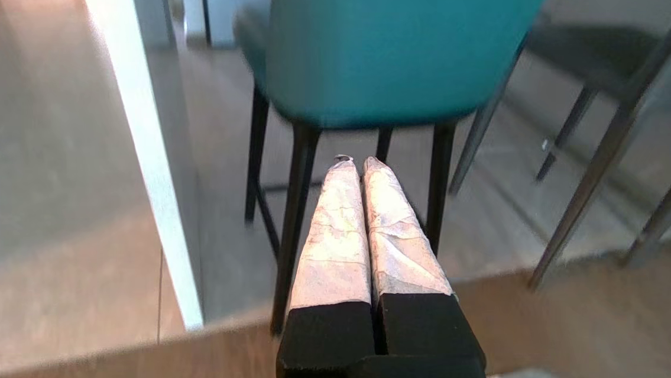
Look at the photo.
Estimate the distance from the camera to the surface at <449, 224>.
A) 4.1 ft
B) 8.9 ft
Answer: A)
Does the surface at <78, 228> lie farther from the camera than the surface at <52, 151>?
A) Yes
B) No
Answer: B)
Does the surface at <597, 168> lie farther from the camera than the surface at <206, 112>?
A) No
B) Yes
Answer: A)
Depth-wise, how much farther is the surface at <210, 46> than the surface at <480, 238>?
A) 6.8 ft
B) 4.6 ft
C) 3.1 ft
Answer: C)
